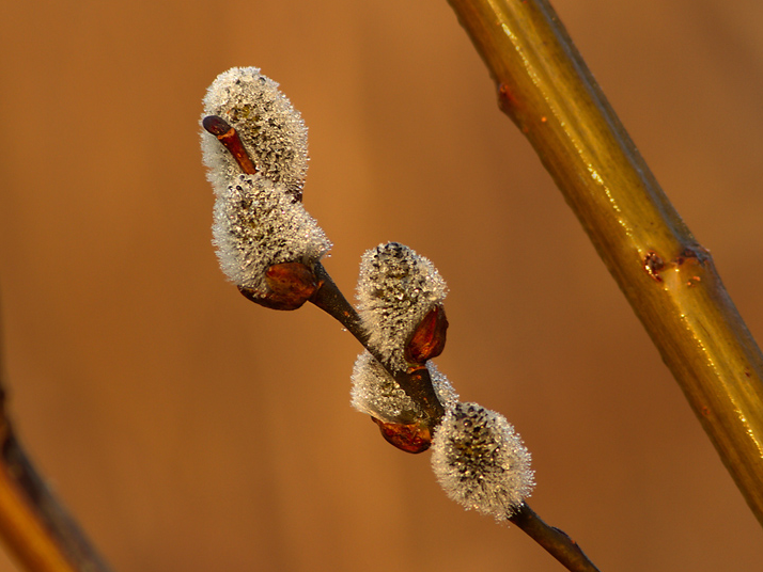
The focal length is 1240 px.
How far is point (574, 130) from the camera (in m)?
0.149
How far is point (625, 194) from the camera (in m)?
0.148
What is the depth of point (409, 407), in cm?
14.0
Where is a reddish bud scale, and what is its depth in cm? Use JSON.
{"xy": [285, 286], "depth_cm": 13.2}
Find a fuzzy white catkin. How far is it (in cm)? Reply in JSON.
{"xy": [255, 129], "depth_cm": 13.7}
